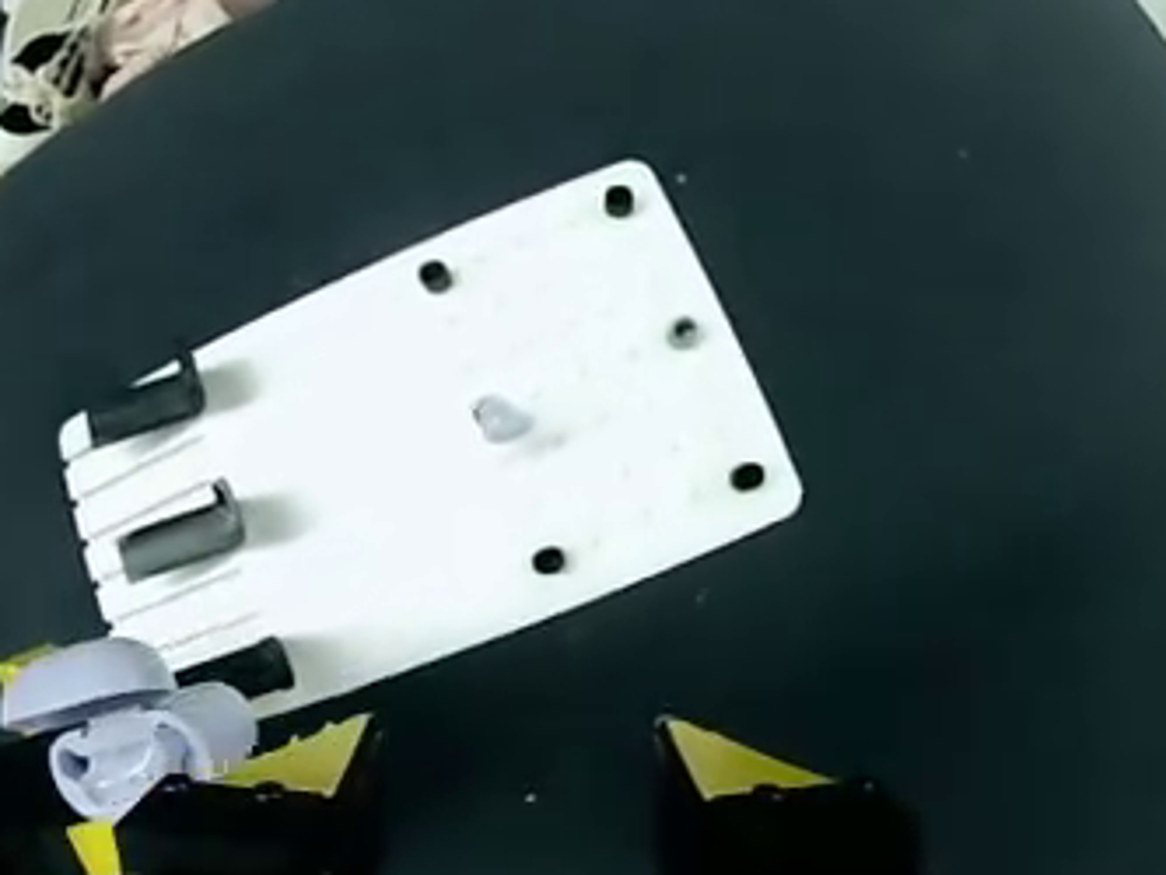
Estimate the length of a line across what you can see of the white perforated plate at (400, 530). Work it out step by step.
Actual span ~ 15.8 cm
Edge pixels: (342, 282), (488, 638)
Span in the image = sqrt((488 - 342)**2 + (638 - 282)**2) = 385 px
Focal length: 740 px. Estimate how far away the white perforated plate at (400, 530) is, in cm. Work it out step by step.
Depth = focal length * actual span / span in the image = 740 * 15.8 / 385 = 30.4 cm
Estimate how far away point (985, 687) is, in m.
0.257
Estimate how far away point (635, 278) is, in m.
0.287
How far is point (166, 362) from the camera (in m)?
0.315
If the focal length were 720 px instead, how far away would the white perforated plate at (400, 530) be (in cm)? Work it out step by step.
Depth = focal length * actual span / span in the image = 720 * 15.8 / 385 = 29.5 cm
